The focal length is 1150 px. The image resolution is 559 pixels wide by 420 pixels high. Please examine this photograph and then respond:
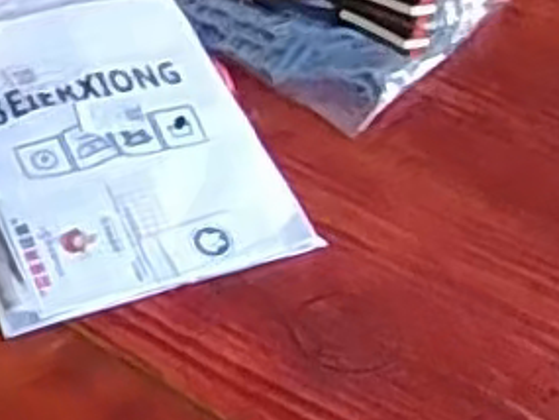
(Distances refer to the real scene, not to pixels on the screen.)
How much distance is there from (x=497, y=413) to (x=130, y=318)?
242 millimetres

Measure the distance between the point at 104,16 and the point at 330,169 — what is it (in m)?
0.208

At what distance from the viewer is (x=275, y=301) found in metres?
0.767

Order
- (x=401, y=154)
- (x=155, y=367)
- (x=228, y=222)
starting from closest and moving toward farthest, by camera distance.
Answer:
(x=155, y=367)
(x=228, y=222)
(x=401, y=154)

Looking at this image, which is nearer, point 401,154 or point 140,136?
point 140,136

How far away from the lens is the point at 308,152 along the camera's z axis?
90.8 centimetres

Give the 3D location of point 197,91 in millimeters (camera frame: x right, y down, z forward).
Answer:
(-61, -88, 861)

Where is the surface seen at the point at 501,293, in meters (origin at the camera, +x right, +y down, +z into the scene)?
(0.157, 0.059, 0.806)

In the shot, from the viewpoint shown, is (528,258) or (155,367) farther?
(528,258)

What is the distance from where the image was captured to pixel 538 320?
2.570ft

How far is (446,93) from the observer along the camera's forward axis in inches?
40.00

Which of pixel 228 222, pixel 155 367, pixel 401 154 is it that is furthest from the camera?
pixel 401 154

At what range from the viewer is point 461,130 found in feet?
3.183

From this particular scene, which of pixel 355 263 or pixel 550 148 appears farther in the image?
pixel 550 148

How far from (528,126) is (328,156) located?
0.620 ft

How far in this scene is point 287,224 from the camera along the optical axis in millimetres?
803

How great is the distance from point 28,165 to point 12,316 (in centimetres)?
12.0

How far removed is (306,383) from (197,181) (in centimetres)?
18.0

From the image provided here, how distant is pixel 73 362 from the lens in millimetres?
707

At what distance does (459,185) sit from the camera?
2.949ft

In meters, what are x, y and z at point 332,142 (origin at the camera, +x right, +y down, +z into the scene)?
(0.042, -0.054, 0.916)

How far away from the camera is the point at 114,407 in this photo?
679 mm

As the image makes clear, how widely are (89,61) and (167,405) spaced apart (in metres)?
0.294
